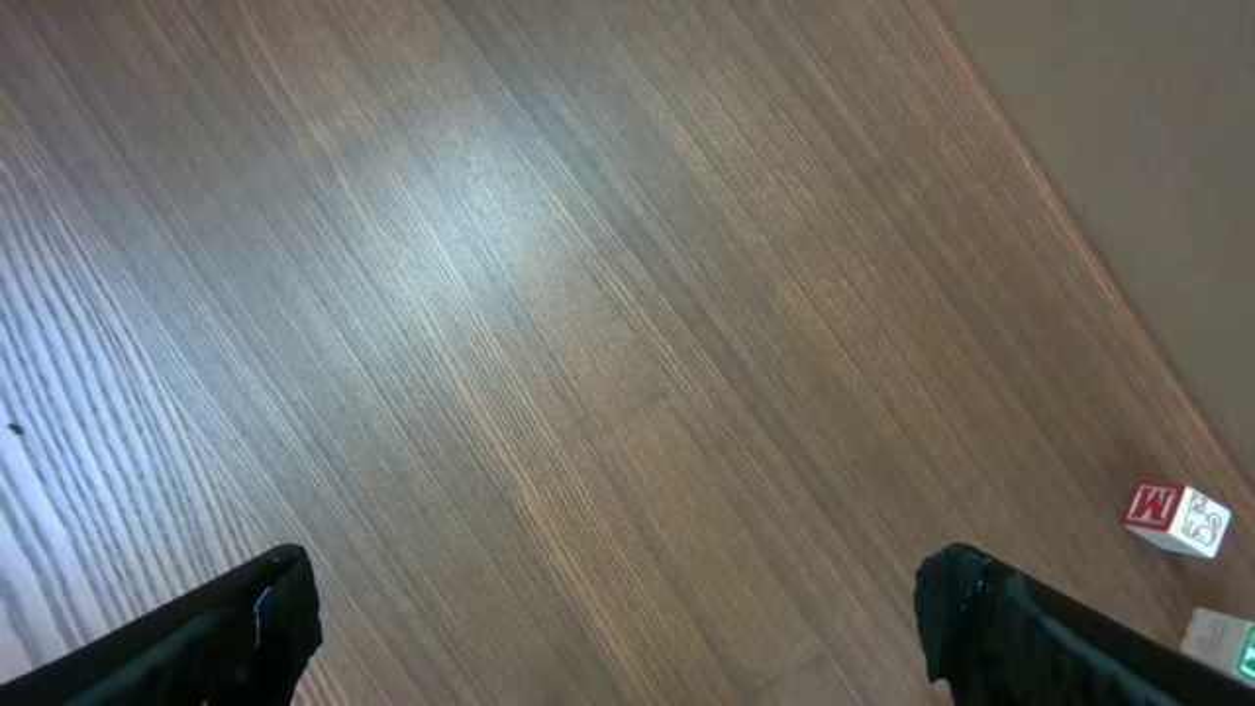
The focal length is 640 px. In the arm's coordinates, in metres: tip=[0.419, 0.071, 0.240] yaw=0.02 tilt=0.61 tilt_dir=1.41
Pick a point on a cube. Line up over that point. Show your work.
Cube: pixel (1173, 516)
Where the gripper would land: (566, 484)
Offset right in the image: about 0.332 m
Offset up in the image: about -0.016 m
Image right, in the arm's axes = (cos(yaw), sin(yaw)) = (cos(0.02), sin(0.02)) = (1.000, 0.020)
Image up, in the arm's axes = (-sin(yaw), cos(yaw)) = (-0.020, 1.000)
Move = offset right * image right + offset up * image up = 0.332 * (1.000, 0.020) + (-0.016) * (-0.020, 1.000) = (0.332, -0.009) m
Goal = tip + move = (0.419, 0.071) + (0.332, -0.009) = (0.751, 0.062) m
Distance to move = sqrt(0.332^2 + (-0.009)^2) = 0.332 m
Lined up before the move (within 0.02 m)? 0.332 >= 0.02, so no
